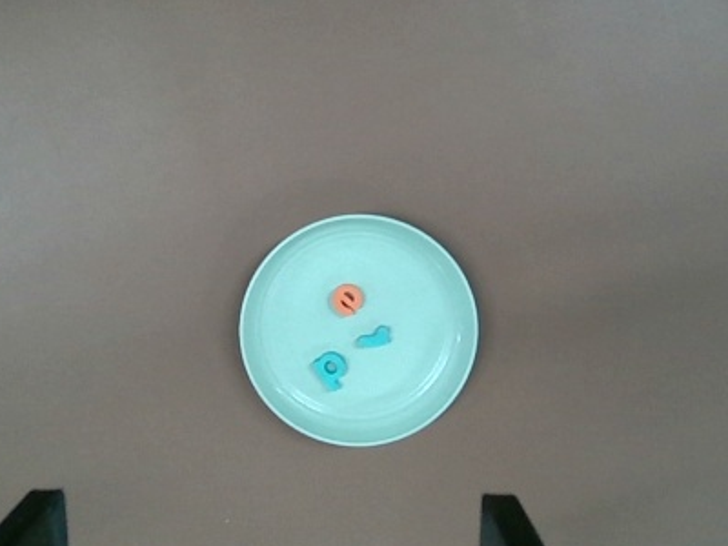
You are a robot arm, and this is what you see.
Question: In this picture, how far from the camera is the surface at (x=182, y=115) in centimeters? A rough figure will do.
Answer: 58cm

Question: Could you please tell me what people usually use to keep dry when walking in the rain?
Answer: An umbrella or a raincoat

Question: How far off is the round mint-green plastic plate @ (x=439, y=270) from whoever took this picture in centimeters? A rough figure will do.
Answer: 59cm

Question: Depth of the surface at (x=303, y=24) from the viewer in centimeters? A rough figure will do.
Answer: 57cm

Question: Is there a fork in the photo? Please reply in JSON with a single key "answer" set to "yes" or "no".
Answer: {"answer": "no"}

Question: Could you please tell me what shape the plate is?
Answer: The plate is round.

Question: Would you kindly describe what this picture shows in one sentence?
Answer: A light mint-green plate holding one orange and two blue small pieces, some shaped like letters, sits on a plain brownish-grey surface, with dark gripper tips at the bottom corners.

